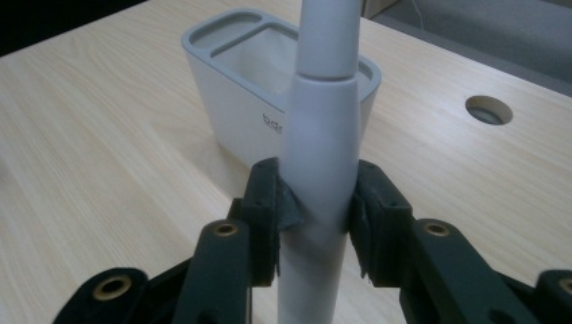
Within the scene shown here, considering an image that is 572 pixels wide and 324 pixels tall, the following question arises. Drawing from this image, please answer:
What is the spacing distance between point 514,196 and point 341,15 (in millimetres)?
283

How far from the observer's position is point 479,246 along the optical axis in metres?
0.238

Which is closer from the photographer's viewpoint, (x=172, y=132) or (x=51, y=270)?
(x=51, y=270)

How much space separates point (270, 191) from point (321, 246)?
0.028 meters

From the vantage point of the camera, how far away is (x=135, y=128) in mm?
320

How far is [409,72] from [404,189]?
0.591 feet

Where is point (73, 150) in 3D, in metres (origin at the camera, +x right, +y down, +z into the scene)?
(-0.221, -0.012, 0.303)

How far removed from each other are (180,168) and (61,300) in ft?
0.447

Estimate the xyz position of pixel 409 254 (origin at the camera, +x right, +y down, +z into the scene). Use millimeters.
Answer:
(30, 22, 70)

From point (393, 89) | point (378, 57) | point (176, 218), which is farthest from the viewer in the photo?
point (378, 57)

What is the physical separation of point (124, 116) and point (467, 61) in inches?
17.08

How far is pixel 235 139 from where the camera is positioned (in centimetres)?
26.0

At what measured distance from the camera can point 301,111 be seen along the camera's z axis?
8.0 cm

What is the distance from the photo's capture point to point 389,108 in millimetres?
334

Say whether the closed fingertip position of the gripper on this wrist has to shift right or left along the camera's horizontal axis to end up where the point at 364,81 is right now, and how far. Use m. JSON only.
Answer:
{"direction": "right", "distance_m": 0.045}

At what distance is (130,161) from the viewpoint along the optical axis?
294mm

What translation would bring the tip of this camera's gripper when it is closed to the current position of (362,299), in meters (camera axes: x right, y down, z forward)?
(0.048, 0.095, 0.104)

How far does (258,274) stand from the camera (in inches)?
2.99

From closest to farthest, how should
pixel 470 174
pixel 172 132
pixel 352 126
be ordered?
pixel 352 126 → pixel 470 174 → pixel 172 132

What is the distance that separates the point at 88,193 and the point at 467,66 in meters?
0.460

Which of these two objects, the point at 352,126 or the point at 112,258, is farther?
the point at 112,258

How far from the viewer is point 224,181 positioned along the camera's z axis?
0.278 meters

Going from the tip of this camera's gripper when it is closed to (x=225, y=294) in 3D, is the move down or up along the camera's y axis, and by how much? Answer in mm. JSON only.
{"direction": "down", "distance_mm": 17}

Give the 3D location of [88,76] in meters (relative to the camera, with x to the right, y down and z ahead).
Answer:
(-0.254, -0.110, 0.375)

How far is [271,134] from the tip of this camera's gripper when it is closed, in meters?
0.092

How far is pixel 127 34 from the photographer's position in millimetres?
436

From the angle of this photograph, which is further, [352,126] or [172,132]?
[172,132]
